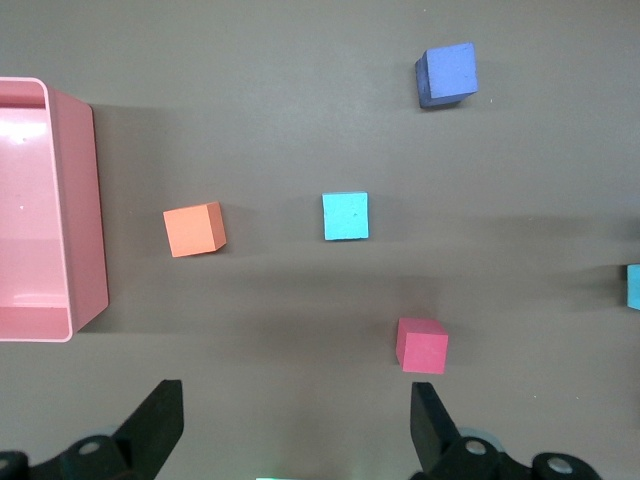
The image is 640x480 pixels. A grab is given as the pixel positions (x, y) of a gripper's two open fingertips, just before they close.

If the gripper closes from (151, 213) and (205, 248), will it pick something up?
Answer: No

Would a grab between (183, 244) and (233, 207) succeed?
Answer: No

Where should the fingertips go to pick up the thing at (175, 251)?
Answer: [[190, 258], [206, 198]]

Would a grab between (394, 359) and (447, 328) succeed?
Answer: Yes

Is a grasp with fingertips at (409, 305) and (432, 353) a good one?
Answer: No

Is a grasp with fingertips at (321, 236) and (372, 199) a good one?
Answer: Yes

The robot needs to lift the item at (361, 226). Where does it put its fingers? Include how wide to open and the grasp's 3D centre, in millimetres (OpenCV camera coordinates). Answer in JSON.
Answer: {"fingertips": [[317, 215], [372, 212]], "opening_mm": 76, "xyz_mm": [30, -42, 535]}

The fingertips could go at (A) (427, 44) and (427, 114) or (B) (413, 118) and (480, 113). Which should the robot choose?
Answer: A

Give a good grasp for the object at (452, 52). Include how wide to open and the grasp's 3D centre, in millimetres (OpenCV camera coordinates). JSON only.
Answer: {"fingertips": [[410, 80], [478, 72]], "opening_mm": 88, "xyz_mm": [158, -218, 500]}

